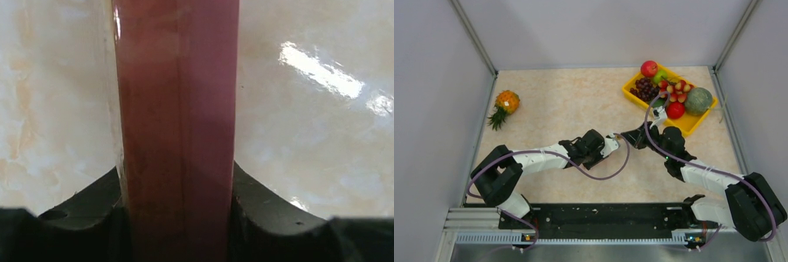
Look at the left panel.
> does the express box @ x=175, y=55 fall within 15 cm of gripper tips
Yes.
